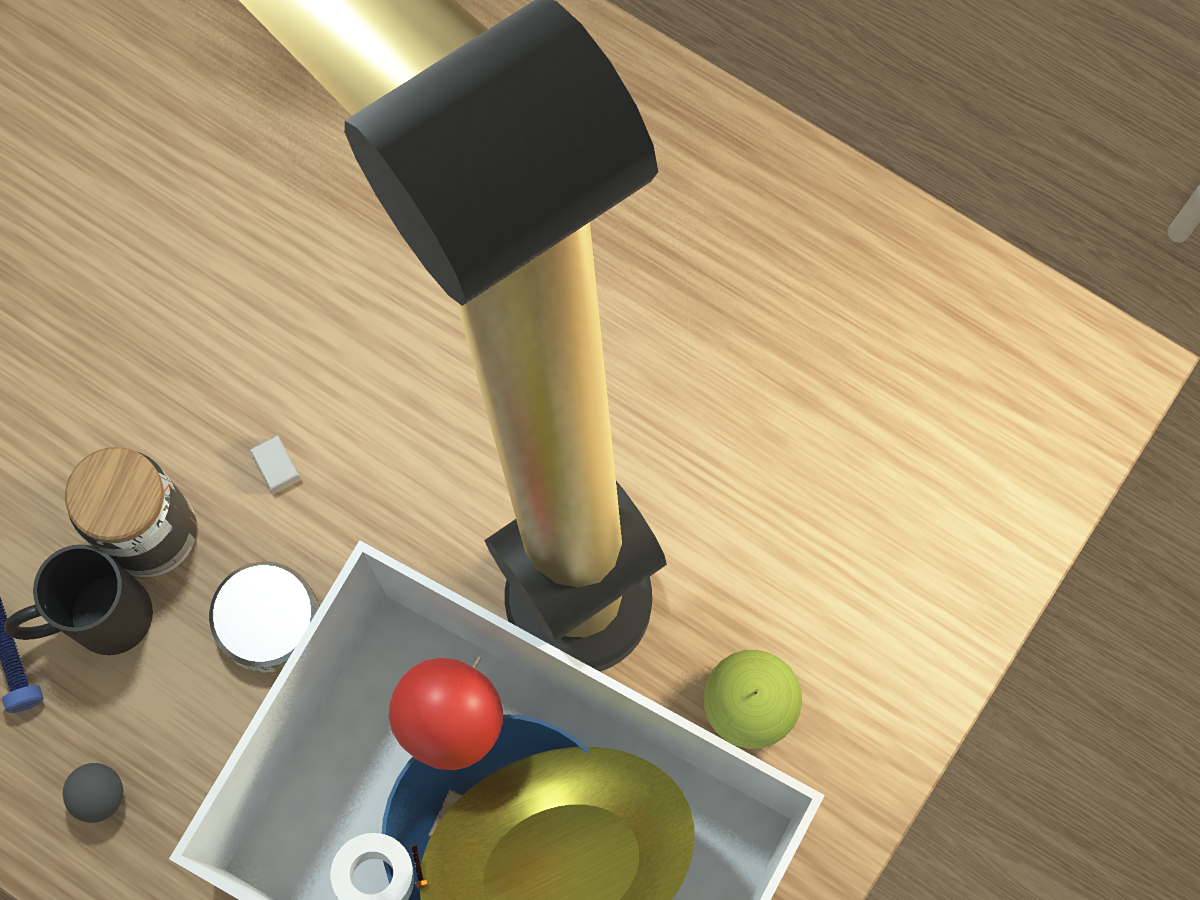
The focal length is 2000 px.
<question>Please tell me the depth of the jar at x=130, y=511 as seen from the camera. Use feet.</question>
<answer>4.9 ft</answer>
<question>Determine the distance from the can at x=261, y=615 to the spot at pixel x=433, y=281. Use feet.</question>
<answer>1.1 ft</answer>
<question>Does the can at x=261, y=615 lie beyond 9.1 ft of the camera?</question>
<answer>no</answer>
